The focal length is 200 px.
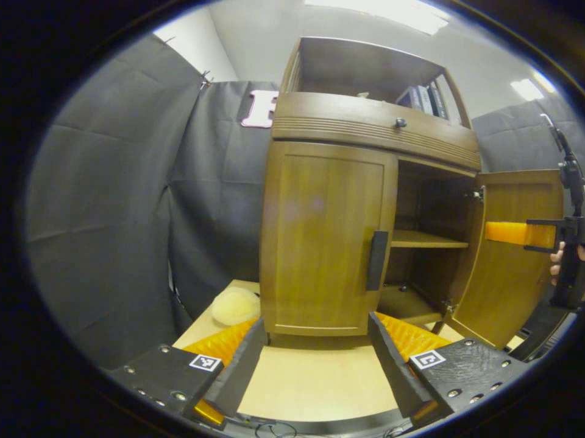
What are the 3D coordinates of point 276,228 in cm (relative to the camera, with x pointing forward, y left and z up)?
(40.9, 3.4, -2.2)

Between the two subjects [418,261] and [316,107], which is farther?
[418,261]

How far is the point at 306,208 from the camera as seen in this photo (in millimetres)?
402

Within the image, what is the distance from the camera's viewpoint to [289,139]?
40.0cm

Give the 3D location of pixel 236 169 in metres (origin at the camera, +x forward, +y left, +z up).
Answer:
(0.917, 0.285, 0.279)

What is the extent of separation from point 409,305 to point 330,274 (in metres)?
0.409

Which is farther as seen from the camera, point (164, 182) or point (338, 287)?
point (164, 182)

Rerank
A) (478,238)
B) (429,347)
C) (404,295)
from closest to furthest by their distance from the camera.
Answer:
(429,347) < (478,238) < (404,295)

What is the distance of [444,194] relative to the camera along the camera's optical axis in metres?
0.541

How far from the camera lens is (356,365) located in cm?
37.0

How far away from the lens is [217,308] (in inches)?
21.19

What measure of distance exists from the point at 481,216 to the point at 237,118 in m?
1.184

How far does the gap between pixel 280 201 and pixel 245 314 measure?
42.1 centimetres

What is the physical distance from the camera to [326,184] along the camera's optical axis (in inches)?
15.58

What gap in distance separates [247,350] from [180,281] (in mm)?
1059

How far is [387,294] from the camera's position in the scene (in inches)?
25.65

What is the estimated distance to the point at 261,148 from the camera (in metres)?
0.923
